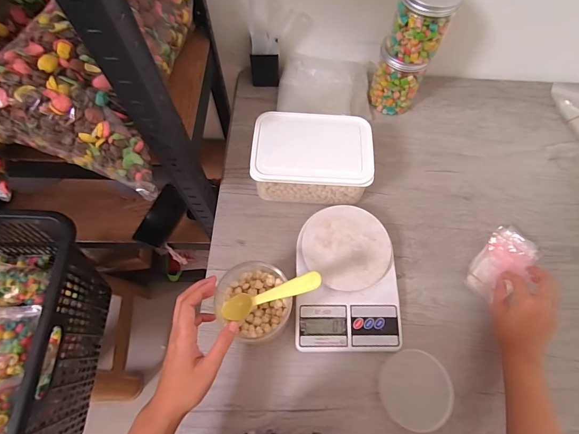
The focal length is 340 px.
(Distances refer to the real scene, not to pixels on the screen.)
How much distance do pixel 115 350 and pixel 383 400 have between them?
915mm

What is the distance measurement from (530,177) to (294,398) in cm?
56.8

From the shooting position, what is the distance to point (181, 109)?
1.815 feet

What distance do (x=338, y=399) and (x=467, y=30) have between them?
68.3 centimetres

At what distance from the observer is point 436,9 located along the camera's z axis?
1.557ft

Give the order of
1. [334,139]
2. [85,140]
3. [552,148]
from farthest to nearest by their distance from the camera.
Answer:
[552,148], [334,139], [85,140]

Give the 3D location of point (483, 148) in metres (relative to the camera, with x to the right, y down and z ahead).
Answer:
(0.382, -0.134, 0.629)

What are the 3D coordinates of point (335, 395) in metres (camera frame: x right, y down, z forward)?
(0.063, 0.235, 0.459)

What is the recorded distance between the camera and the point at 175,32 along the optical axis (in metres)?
0.49

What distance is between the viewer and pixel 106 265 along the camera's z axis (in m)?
1.14

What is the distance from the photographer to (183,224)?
0.86m

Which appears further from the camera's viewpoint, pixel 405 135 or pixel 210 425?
pixel 405 135

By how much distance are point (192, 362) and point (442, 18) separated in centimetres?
57.2

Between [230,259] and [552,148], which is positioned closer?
[230,259]

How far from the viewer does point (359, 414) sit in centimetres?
44.9

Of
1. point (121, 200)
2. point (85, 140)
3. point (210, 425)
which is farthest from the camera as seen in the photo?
point (121, 200)

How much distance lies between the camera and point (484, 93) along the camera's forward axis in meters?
0.69

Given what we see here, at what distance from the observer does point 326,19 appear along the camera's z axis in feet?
2.02

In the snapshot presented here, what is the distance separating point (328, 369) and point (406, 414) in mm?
116

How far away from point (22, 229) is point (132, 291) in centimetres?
53.4

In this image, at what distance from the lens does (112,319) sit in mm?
1078

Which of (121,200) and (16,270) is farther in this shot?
(121,200)

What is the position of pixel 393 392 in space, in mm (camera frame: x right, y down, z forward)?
(142, 235, 461)
